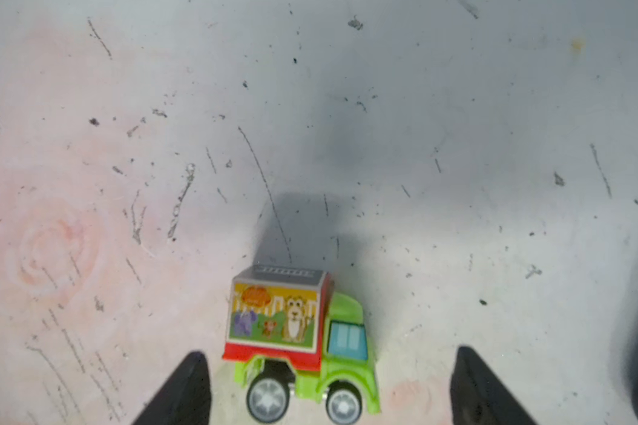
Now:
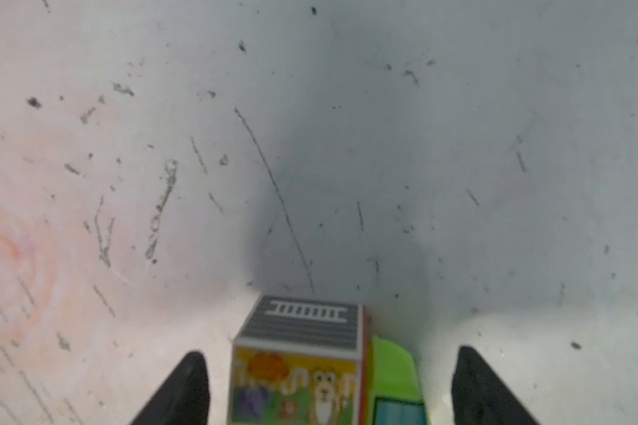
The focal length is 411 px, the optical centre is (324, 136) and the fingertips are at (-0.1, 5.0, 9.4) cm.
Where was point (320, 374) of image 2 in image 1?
[292, 301]
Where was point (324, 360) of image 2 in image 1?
[295, 291]
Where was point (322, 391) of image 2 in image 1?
[293, 313]
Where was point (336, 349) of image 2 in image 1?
[304, 285]
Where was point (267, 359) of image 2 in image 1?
[256, 291]
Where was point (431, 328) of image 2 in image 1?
[377, 289]
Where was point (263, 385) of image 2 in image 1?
[252, 310]
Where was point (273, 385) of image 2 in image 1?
[259, 309]
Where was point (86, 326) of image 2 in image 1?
[118, 291]
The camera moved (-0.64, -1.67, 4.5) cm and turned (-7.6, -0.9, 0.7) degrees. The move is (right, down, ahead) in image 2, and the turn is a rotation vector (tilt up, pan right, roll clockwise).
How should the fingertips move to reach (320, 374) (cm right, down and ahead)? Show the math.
Same point in image 1: (292, 301)
Lens distortion: small
Without the rotation = (292, 301) rotated by (7.6, 0.9, -0.7) degrees = (301, 241)
Shift in y = 241 - 374 = -133 px
Pixels from centre = 241 - 136 = 105 px
Depth = (focal length * move down - pixels from centre * move ahead) / shift = (411 * (-1.67) - 105 * 4.5) / (-133) = (-686.37 - 472.5) / (-133) = -1158.87 / (-133) = 8.7 cm
Right of the camera ~ -0.1 cm
Down from the camera ~ 4.7 cm
Offset = (right, down, depth) - fingertips = (-0.1, 4.7, 8.7) - (-0.1, 5.0, 9.4) = (0.0, -0.3, -0.7) cm
Is that point where the fingertips would close? yes
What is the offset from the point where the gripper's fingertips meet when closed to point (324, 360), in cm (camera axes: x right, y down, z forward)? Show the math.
Same point in image 1: (295, 291)
Lens distortion: small
Without the rotation = (295, 291) rotated by (7.6, 0.9, -0.7) degrees = (304, 232)
Shift in y = 232 - 360 = -128 px
Pixels from centre = 232 - 136 = 96 px
Depth = (focal length * move down - pixels from centre * move ahead) / shift = (411 * (-1.67) - 96 * 4.5) / (-128) = (-686.37 - 432) / (-128) = -1118.37 / (-128) = 8.7 cm
Right of the camera ~ 0.0 cm
Down from the camera ~ 4.4 cm
Offset = (right, down, depth) - fingertips = (0.0, 4.4, 8.7) - (-0.1, 5.0, 9.4) = (0.1, -0.6, -0.7) cm
Is that point where the fingertips would close? yes
